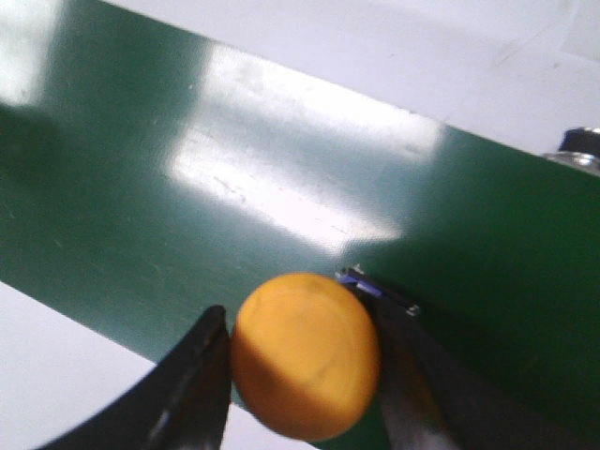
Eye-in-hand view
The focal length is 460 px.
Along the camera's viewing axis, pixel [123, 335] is 217 millimeters out.
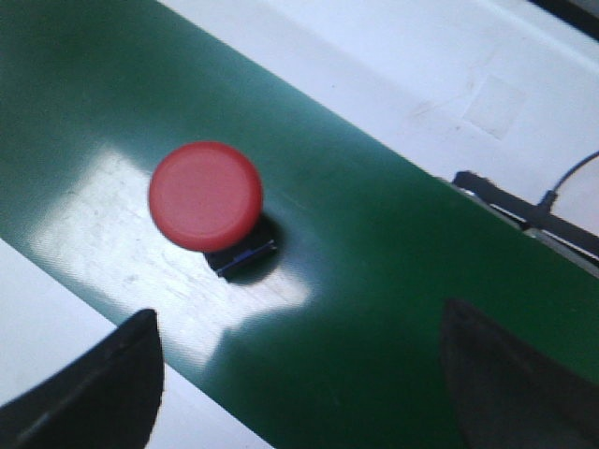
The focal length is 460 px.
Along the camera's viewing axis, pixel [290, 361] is 210 millimeters out.
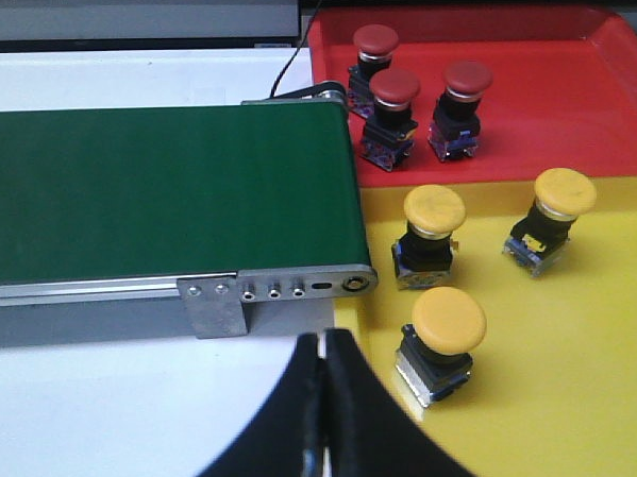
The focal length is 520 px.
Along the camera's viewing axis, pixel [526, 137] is 469 millimeters out.
